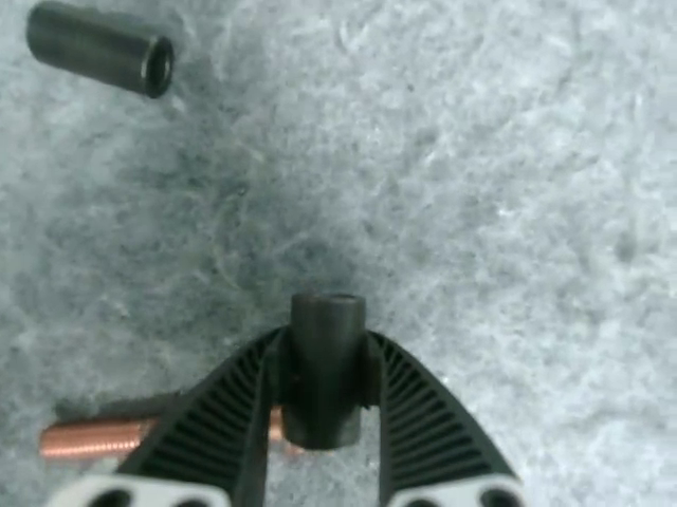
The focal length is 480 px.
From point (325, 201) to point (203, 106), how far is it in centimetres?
4.5

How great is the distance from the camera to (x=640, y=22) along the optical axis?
0.487 ft

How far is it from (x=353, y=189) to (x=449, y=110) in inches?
1.45

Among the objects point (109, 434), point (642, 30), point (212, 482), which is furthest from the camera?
point (642, 30)

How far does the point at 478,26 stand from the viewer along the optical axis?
144mm

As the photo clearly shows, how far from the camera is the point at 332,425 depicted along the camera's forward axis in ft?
0.367

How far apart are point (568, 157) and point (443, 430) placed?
0.093m

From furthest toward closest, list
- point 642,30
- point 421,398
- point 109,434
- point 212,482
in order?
point 642,30 > point 109,434 > point 421,398 > point 212,482

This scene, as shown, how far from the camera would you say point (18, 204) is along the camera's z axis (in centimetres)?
13.5

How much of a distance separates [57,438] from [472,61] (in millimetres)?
155

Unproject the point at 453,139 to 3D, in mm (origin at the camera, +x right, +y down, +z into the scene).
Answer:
(30, -33, 139)

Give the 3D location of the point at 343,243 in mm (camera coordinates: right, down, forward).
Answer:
(-2, -3, 136)

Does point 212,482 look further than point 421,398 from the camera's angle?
No

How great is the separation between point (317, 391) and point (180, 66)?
101 mm

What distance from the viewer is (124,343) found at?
132 millimetres

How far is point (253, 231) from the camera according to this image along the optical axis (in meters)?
0.136

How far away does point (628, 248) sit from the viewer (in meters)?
0.139

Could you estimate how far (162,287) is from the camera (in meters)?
0.134

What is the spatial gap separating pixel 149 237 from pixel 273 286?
0.124 feet

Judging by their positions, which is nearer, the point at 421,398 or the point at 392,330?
the point at 421,398

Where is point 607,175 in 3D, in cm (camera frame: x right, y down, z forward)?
(7.6, -2.3, 14.1)

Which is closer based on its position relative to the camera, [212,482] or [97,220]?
[212,482]

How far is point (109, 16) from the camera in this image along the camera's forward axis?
0.464 ft
